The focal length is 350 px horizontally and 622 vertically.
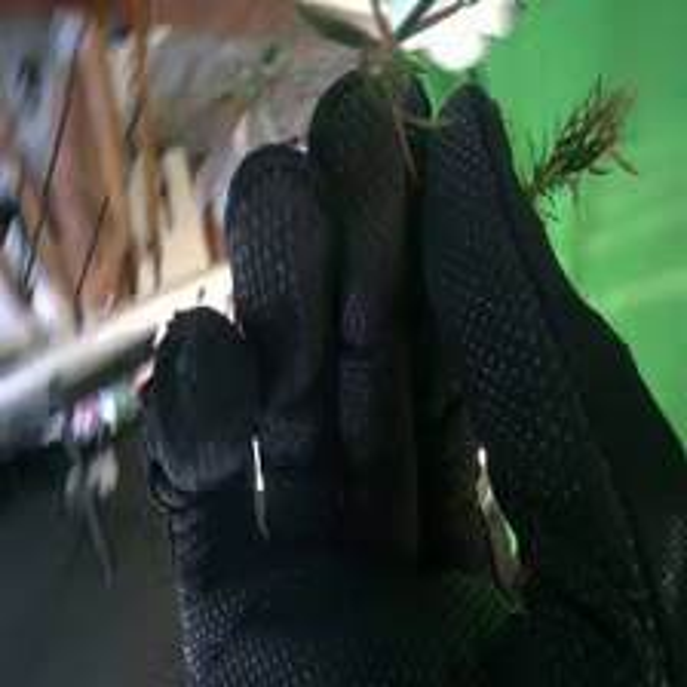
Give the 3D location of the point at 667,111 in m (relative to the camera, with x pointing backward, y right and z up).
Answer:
(-0.905, 0.842, 0.339)

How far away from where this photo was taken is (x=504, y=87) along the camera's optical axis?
115.4 centimetres

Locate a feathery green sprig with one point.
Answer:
[587,142]

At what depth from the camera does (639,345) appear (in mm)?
1051

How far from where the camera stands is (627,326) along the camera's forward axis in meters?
1.061

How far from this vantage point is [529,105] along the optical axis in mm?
1117

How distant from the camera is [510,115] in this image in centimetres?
115.9

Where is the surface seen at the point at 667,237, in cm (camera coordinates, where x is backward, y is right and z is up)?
(-95.6, 89.1, 16.2)

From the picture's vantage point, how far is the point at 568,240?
1117 millimetres

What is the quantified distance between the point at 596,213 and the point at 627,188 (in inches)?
3.16

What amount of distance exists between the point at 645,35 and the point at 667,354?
20.12 inches

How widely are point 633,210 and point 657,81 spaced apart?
0.193 meters

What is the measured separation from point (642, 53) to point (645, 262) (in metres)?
0.323

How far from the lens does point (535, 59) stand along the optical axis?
1077mm

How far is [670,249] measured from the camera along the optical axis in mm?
959
